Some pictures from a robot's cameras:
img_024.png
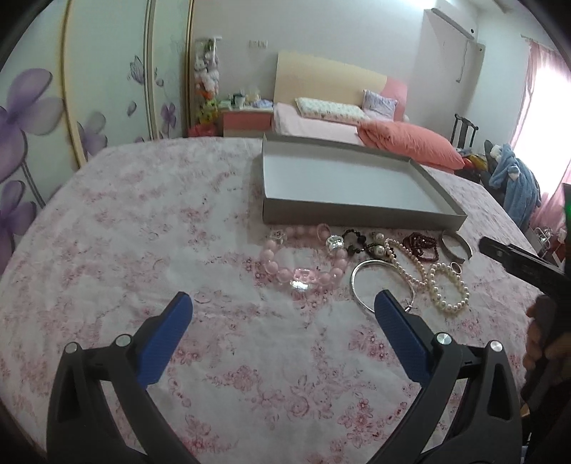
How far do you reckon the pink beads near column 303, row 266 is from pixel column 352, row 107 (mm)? About 2186 mm.
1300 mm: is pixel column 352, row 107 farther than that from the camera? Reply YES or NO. YES.
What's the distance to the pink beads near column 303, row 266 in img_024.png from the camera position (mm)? About 207 mm.
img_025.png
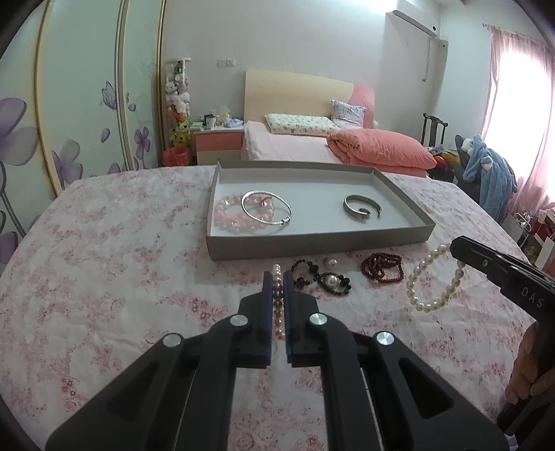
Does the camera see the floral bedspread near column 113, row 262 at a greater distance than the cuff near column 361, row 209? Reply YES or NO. NO.
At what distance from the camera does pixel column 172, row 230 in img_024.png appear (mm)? About 218 mm.
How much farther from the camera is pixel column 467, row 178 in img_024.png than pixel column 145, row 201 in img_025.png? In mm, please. 1458 mm.
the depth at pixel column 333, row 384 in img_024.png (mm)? About 129 mm.
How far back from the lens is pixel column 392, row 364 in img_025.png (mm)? About 48 mm.
